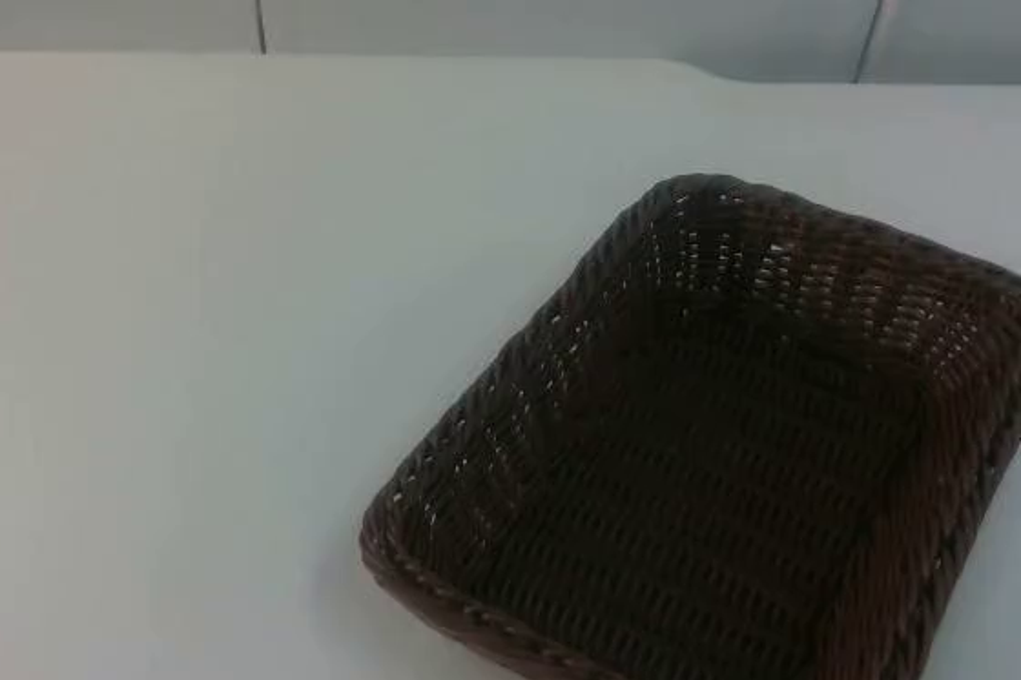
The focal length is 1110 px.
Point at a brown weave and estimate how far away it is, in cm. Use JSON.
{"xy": [699, 505], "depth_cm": 49.1}
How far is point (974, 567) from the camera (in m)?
0.480
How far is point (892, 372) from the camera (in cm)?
54.0
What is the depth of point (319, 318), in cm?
57.3
